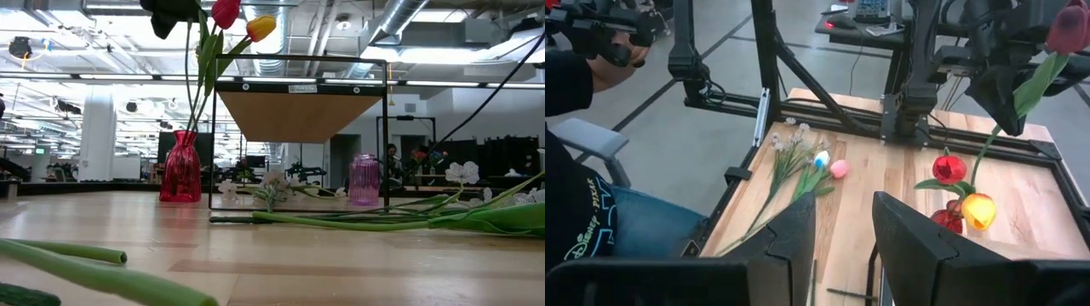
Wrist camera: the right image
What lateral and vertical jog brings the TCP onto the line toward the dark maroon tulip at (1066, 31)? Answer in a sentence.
21.7 cm to the right and 7.4 cm up should do it.

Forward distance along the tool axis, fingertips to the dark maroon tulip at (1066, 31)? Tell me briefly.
Roughly 18.2 cm.

